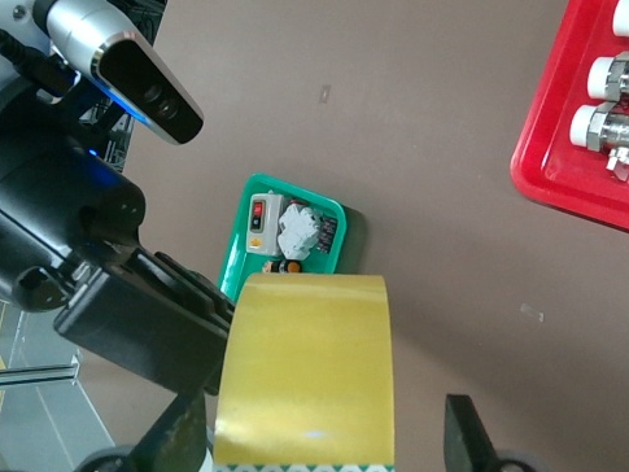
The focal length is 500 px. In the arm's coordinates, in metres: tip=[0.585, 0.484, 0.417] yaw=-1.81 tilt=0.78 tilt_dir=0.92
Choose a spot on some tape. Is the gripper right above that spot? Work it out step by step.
Tape: at (305, 400)
Where the gripper would land: (329, 412)
Gap right in the image ≈ -0.005 m
Gap up in the image ≈ 0.005 m
Image right, in the arm's axes = (cos(yaw), sin(yaw)) = (cos(-1.81), sin(-1.81)) = (-0.237, -0.972)
Image up, in the arm's axes = (-sin(yaw), cos(yaw)) = (0.972, -0.237)
Move = gap right × image right + gap up × image up = -0.005 × (-0.237, -0.972) + 0.005 × (0.972, -0.237) = (0.006, 0.004) m
Goal = tip + move = (0.585, 0.484) + (0.006, 0.004) = (0.591, 0.488) m
Distance to move = √(0.006² + 0.004²) = 0.007 m
Lined up (within 0.02 m)? 0.007 < 0.02, so yes
